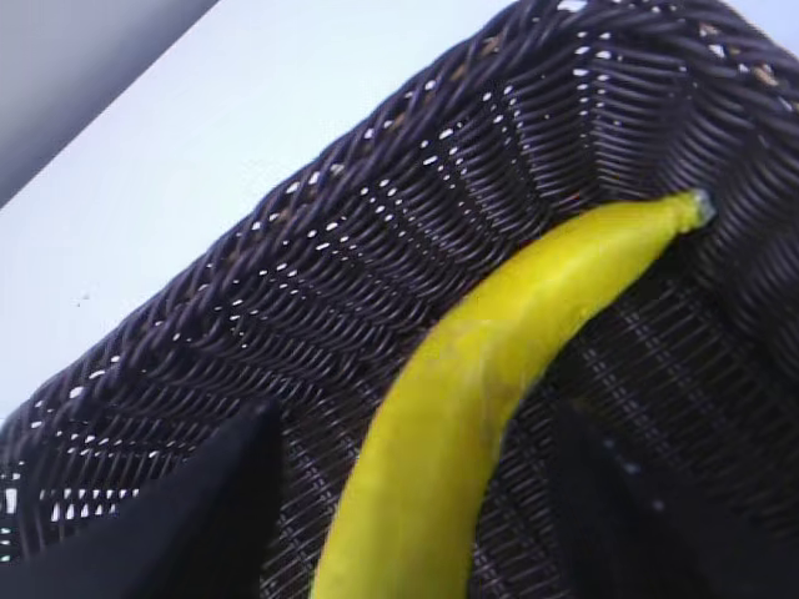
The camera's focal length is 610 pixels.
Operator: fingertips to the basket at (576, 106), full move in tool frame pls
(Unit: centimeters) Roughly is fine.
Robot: Shift 6 centimeters right, 5 centimeters up and 13 centimeters forward.
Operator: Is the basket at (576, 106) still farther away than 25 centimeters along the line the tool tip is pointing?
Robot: No.
